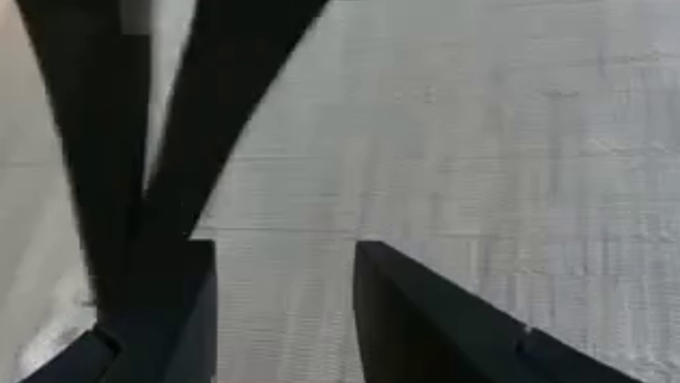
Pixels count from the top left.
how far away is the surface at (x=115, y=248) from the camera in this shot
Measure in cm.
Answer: 11.8 cm
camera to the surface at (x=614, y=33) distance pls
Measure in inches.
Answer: 8.4 in
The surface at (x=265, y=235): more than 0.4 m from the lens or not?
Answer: Nope
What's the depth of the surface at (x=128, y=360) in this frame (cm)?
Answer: 6.5 cm
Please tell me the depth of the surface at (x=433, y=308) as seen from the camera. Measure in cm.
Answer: 8.2 cm
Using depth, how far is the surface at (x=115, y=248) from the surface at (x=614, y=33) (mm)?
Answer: 161 mm
